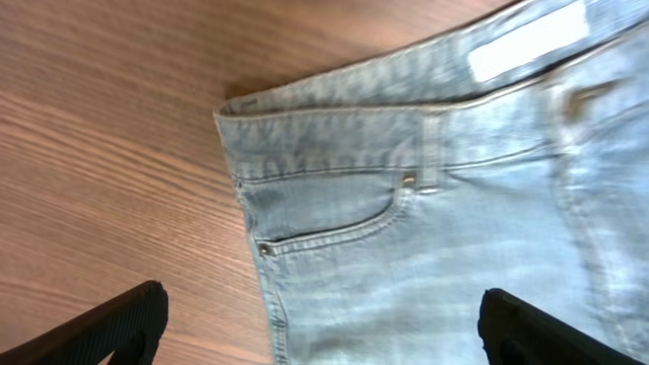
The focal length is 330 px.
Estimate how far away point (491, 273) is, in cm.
23.7
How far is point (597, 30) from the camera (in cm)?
16.8
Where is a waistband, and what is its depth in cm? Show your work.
Location: (402, 112)
Edges: (424, 42), (465, 163)
Span in pixels = sqrt((465 - 424)^2 + (163 - 42)^2) = 128 px
Real span: about 7.6 cm
Distance from the camera = focal length * real span / span in pixels = 330 * 7.6 / 128 = 19.6 cm
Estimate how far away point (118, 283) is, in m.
0.270
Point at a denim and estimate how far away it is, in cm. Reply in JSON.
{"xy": [438, 187], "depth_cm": 21.2}
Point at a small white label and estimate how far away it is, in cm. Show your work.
Location: (553, 31)
Edges: (522, 26), (537, 57)
Span in pixels = sqrt((537 - 522)^2 + (57 - 26)^2) = 34 px
Real span: about 1.9 cm
Distance from the camera = focal length * real span / span in pixels = 330 * 1.9 / 34 = 18.4 cm
